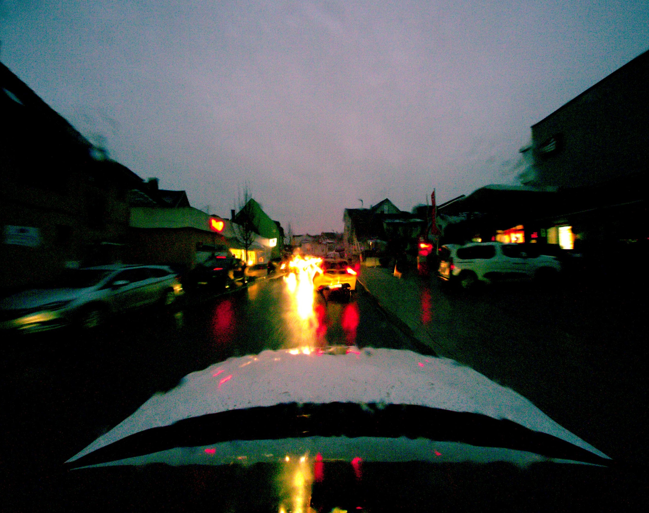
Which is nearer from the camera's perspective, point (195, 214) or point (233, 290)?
point (233, 290)

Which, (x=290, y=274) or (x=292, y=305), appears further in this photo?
(x=290, y=274)

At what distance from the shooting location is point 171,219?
16163mm

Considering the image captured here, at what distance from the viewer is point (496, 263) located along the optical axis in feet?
30.5

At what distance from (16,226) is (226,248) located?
13209 mm

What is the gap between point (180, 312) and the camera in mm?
7415

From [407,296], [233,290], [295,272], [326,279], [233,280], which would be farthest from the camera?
[295,272]

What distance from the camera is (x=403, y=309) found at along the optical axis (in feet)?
21.3

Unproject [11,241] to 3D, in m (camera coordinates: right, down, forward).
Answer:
(-11.94, -0.49, 9.13)

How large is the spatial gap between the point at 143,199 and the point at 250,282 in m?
12.2

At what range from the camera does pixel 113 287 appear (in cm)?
616

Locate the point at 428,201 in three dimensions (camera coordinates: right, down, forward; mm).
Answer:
(9657, -5124, 23673)

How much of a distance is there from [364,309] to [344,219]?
57204 millimetres

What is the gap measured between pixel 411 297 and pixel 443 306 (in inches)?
60.9

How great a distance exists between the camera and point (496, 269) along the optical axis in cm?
931

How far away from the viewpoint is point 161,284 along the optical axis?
7.86m

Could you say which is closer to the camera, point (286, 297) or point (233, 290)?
point (286, 297)

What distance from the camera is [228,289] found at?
1220 centimetres

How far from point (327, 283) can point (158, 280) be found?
18.1 ft

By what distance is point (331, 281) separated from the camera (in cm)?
889

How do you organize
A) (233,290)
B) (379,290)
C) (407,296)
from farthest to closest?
1. (233,290)
2. (379,290)
3. (407,296)

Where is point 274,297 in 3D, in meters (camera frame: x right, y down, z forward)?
(-2.07, 1.60, 9.18)

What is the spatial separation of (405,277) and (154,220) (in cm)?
1654
